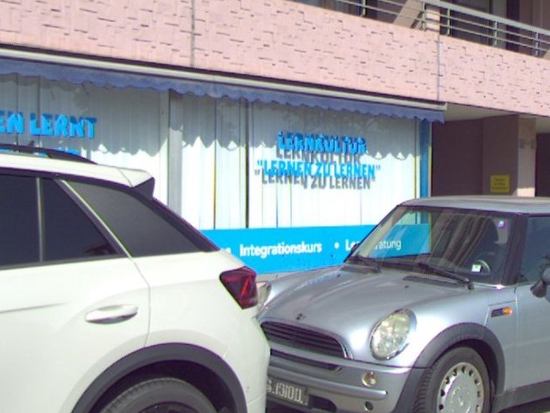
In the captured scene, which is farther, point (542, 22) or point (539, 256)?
point (542, 22)

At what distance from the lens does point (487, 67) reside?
12.7 meters

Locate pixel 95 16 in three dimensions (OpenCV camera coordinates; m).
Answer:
(-1.73, -1.77, 8.16)

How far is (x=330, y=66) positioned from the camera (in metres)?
10.4

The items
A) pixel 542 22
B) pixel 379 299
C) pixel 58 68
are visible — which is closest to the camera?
pixel 379 299

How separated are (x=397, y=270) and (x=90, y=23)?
424cm

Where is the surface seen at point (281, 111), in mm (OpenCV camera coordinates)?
(80, -1103, 10203)

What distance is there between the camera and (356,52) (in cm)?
1073

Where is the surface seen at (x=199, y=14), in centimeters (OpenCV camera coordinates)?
(-81, -197, 902)

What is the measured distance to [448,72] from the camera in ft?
39.5

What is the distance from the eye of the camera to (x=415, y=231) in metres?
5.66

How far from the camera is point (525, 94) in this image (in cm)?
1345

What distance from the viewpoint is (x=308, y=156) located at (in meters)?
10.5

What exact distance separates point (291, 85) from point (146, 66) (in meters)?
2.00

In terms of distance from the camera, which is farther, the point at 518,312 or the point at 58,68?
the point at 58,68

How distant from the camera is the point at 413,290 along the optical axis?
504cm

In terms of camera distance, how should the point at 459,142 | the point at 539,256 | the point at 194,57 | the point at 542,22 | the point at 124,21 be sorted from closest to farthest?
the point at 539,256
the point at 124,21
the point at 194,57
the point at 542,22
the point at 459,142

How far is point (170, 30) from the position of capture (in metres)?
8.74

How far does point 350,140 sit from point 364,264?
5.51 meters

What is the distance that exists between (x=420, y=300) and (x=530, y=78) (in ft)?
31.9

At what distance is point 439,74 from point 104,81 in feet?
17.1

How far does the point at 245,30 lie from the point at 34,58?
8.82ft

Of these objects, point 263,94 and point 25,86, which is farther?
point 263,94
